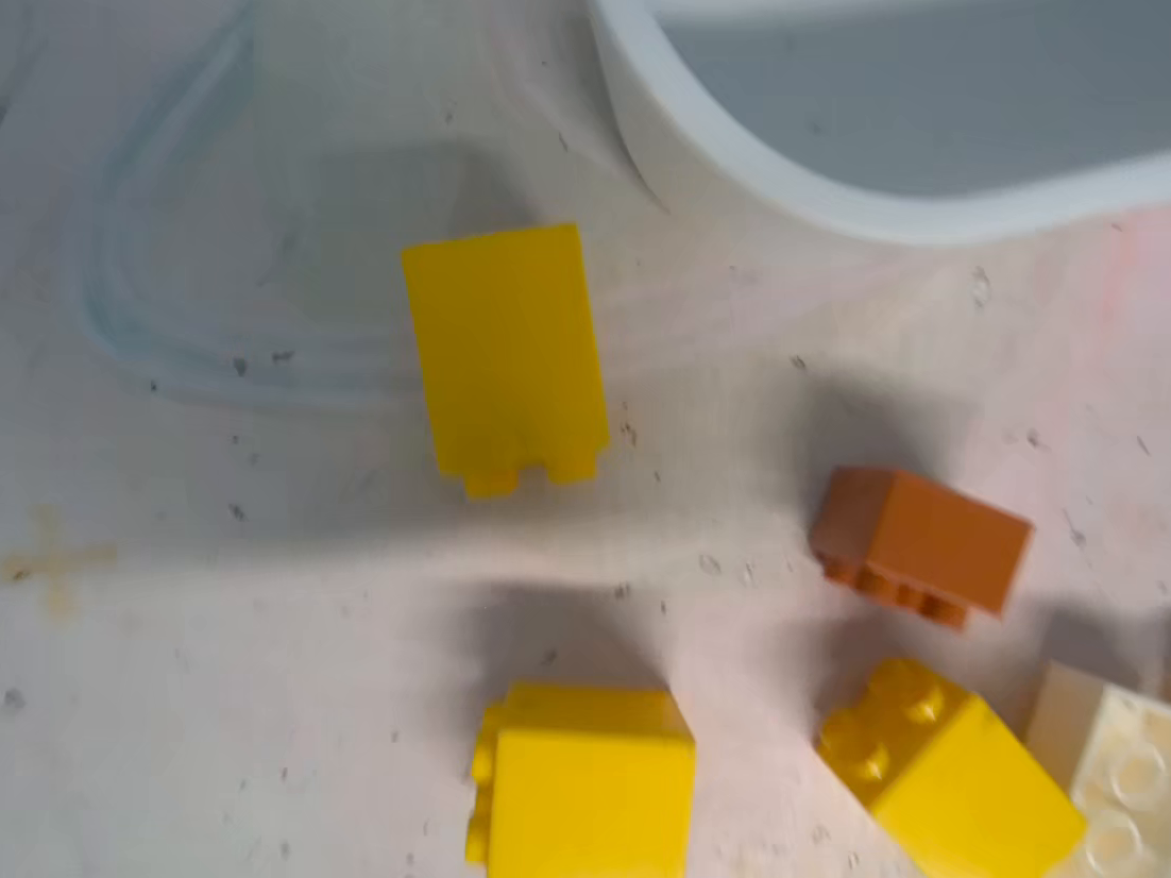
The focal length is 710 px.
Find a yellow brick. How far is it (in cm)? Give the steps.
Pixel: (919, 746)
Edges: (895, 839), (1010, 734)
Size in the image = √((1010 - 895)² + (839 - 734)²) = 156 px
Actual size ≈ 3.1 cm
Depth = focal length · actual size / size in the image = 710 · 3.1 / 156 = 14.1 cm
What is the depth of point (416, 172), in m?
0.156
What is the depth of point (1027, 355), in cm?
17.3
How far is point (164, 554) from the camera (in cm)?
15.7
